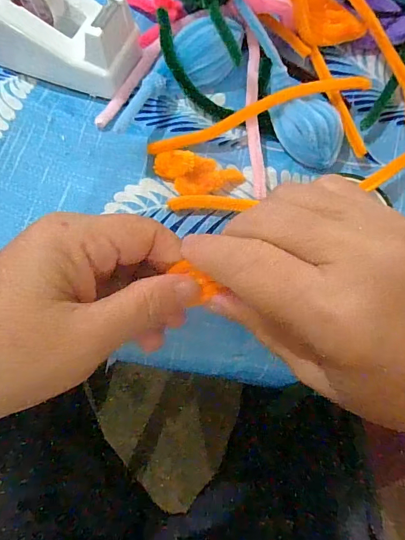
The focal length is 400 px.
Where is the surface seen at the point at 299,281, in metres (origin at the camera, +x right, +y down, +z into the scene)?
(0.030, 0.003, 0.125)

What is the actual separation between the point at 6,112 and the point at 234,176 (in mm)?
147

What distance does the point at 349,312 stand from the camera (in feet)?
0.389

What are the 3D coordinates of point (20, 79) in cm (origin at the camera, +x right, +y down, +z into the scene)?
(-11.9, -12.5, 24.7)

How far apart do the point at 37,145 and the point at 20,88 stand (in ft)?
0.144

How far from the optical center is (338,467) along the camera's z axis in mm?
406

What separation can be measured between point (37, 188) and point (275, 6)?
185 mm

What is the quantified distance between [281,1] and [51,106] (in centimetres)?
15.7

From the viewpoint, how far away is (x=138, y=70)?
9.75 inches

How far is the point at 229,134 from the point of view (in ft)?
0.811

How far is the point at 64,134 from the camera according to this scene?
0.777 feet

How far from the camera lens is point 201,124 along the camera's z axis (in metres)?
0.245

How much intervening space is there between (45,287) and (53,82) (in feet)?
0.579

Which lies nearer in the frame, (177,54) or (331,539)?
(177,54)

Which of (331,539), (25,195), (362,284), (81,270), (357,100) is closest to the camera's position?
(362,284)

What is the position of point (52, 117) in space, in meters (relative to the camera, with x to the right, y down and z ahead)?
(-0.094, -0.096, 0.239)

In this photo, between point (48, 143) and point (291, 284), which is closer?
point (291, 284)

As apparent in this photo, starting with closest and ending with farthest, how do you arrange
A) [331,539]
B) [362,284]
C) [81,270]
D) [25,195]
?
[362,284] < [81,270] < [25,195] < [331,539]

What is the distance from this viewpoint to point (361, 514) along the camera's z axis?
1.295 ft

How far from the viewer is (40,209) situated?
8.82 inches

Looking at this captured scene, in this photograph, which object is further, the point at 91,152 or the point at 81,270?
the point at 91,152

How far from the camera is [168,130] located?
24.1cm

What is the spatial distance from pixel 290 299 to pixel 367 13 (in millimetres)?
235
